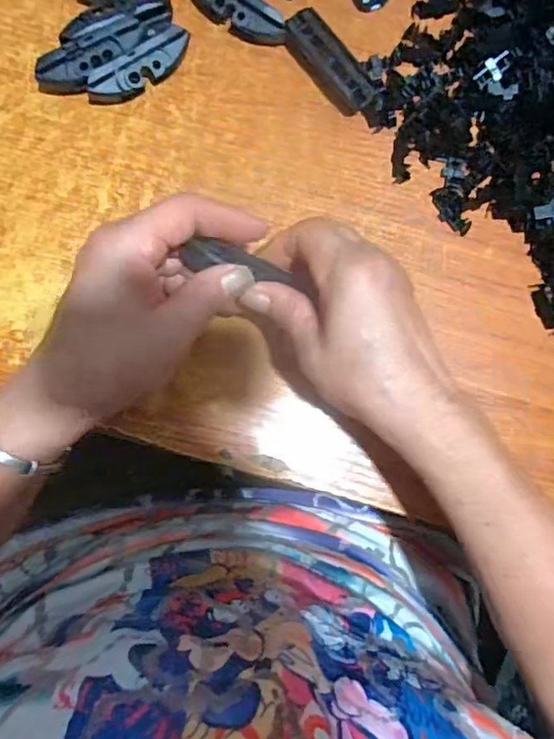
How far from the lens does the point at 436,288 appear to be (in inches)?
14.12

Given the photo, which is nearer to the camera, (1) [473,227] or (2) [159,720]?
(2) [159,720]

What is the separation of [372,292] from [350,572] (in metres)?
0.211

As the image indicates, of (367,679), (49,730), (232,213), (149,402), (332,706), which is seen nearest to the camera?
(49,730)

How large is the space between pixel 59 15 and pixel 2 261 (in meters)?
0.167

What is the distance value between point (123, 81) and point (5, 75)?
3.15 inches

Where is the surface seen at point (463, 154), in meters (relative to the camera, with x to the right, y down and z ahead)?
(0.123, -0.142, 0.354)

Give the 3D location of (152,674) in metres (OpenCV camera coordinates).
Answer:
(-0.050, 0.124, 0.225)

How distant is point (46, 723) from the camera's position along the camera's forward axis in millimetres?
205

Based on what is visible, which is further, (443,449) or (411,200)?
(411,200)

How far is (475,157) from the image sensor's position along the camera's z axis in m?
0.352

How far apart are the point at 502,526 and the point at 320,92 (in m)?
0.289

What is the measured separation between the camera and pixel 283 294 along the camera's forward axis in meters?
0.293

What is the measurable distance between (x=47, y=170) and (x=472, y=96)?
0.277m

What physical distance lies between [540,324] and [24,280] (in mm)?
333

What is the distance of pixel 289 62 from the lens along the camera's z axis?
0.360 meters

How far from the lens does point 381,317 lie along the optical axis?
25.7 cm

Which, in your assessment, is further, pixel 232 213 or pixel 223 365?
pixel 223 365

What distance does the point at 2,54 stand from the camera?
0.349m

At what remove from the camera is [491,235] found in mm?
362

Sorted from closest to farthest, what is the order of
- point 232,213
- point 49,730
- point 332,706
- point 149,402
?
point 49,730 → point 332,706 → point 232,213 → point 149,402

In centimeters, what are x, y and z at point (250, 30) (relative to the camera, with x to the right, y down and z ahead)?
(-1.7, -22.2, 35.4)

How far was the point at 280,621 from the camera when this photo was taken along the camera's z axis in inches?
10.37
